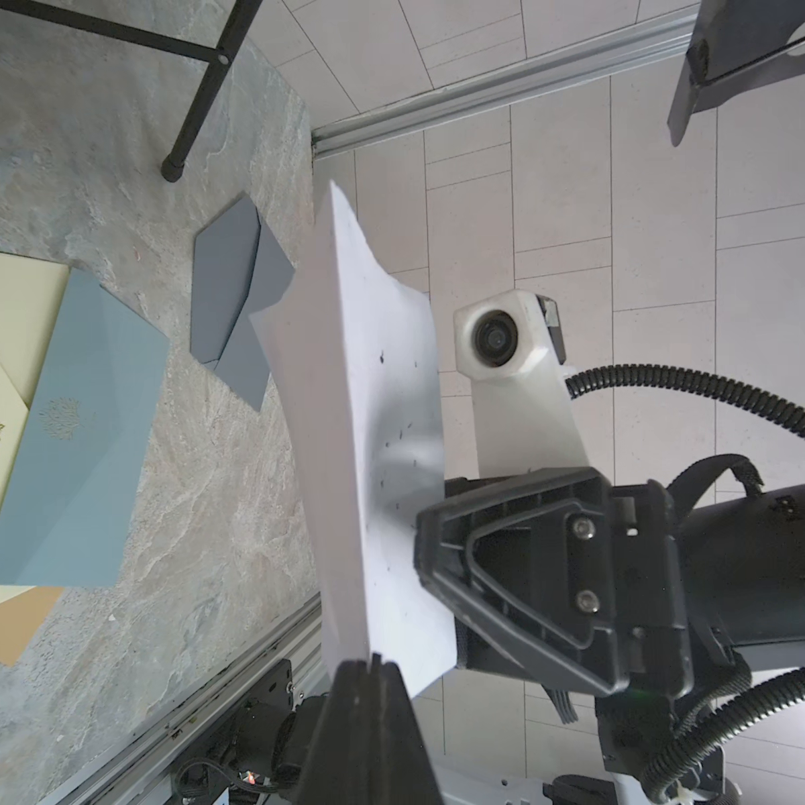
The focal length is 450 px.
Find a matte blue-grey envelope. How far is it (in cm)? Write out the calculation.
Location: (58, 543)
Edges: (26, 425), (144, 459)
Size in pixels = sqrt((144 - 26)^2 + (459 - 425)^2) = 123 px
Physical size: about 9.5 cm
Distance from the camera = focal length * physical size / size in pixels = 450 * 9.5 / 123 = 34.8 cm
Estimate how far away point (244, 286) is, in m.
0.54
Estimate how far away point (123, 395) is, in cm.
39.3
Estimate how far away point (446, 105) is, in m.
0.67
